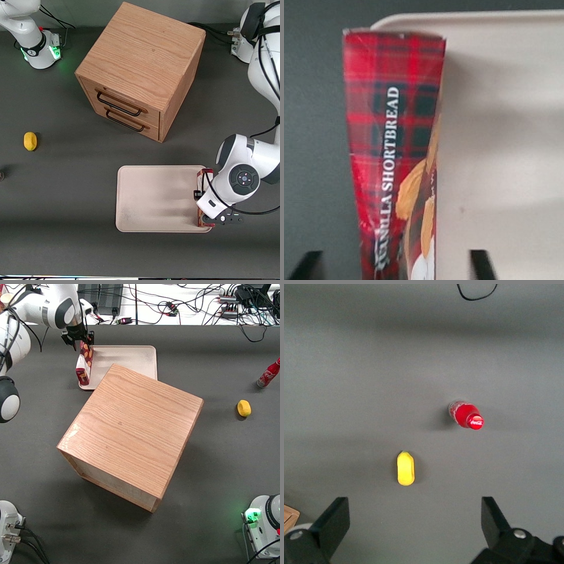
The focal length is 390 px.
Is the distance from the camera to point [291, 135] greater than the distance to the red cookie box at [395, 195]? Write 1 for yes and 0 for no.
1
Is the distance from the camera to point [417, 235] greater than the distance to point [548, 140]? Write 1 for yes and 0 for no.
0
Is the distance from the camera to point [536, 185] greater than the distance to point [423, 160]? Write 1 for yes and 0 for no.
1
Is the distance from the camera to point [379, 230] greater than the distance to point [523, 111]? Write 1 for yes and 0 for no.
0
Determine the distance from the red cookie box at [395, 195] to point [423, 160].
1.7 centimeters
